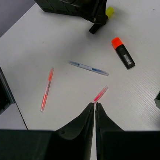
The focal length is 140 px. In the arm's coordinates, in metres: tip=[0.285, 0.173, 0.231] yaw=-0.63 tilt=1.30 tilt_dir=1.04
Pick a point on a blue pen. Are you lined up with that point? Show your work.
Blue pen: at (88, 68)
Going straight down, the gripper lands at: (129, 131)
Error right in the image ≈ -0.108 m
Error up in the image ≈ 0.187 m
Image right, in the arm's axes = (cos(yaw), sin(yaw)) = (cos(-0.63), sin(-0.63)) = (0.808, -0.589)
Image up, in the arm's axes = (-sin(yaw), cos(yaw)) = (0.589, 0.808)
Move = error right × image right + error up × image up = -0.108 × (0.808, -0.589) + 0.187 × (0.589, 0.808) = (0.023, 0.215) m
Target = tip + move = (0.285, 0.173) + (0.023, 0.215) = (0.308, 0.388) m
Length of the move = √(0.023² + 0.215²) = 0.216 m
Lined up (within 0.02 m)? 0.216 ≥ 0.02, so no
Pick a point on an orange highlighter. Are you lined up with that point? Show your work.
Orange highlighter: at (123, 53)
Going straight down, the gripper lands at: (129, 131)
Error right in the image ≈ 0.002 m
Error up in the image ≈ 0.204 m
Image right, in the arm's axes = (cos(yaw), sin(yaw)) = (cos(-0.63), sin(-0.63)) = (0.808, -0.589)
Image up, in the arm's axes = (-sin(yaw), cos(yaw)) = (0.589, 0.808)
Move = error right × image right + error up × image up = 0.002 × (0.808, -0.589) + 0.204 × (0.589, 0.808) = (0.122, 0.164) m
Target = tip + move = (0.285, 0.173) + (0.122, 0.164) = (0.407, 0.337) m
Length of the move = √(0.122² + 0.164²) = 0.204 m
Lined up (within 0.02 m)? 0.204 ≥ 0.02, so no
